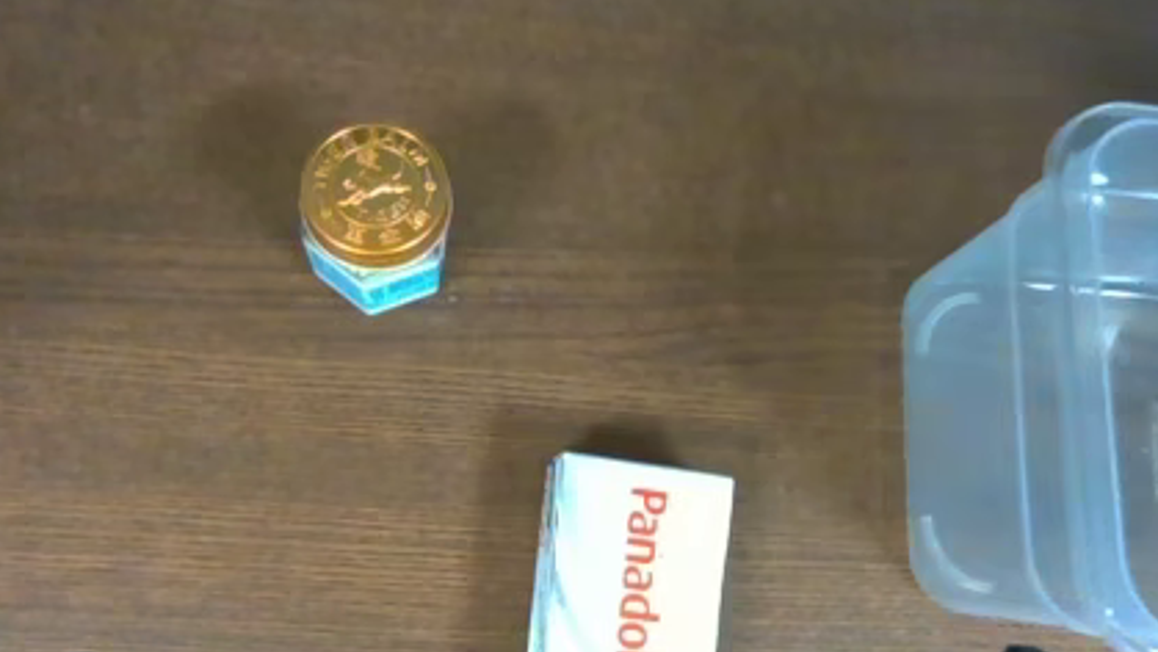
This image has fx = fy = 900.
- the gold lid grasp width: 39 mm
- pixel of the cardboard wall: not visible
